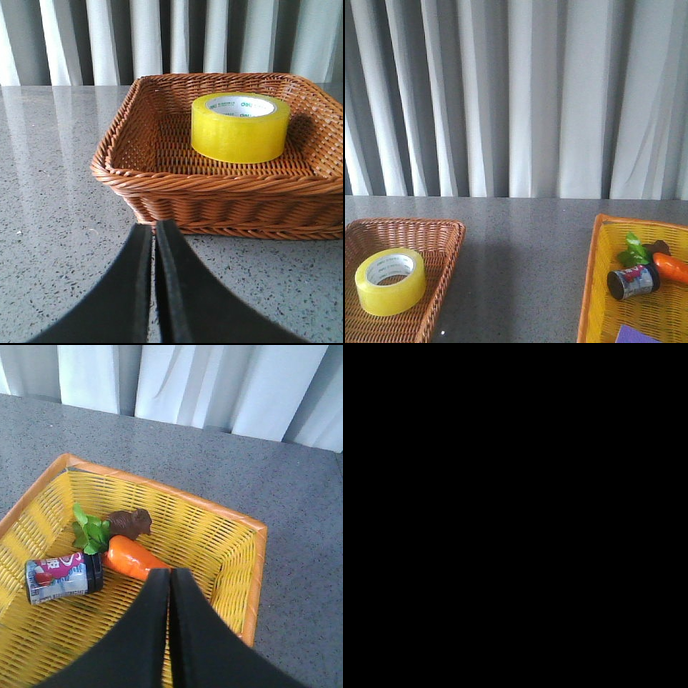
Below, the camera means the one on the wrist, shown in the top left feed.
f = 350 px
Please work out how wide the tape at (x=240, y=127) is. Around 10.9cm, I'd say.
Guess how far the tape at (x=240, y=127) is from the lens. Depth: 37.6cm.
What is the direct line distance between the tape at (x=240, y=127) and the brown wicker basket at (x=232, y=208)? 13.3cm or so.
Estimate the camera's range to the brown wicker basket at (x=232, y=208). 26.7cm from the camera.
